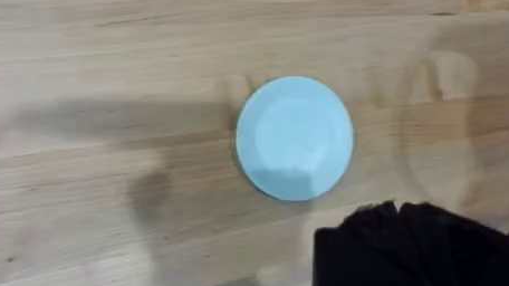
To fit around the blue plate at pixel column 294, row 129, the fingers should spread 11 centimetres.
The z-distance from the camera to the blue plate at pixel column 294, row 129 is 38 centimetres.
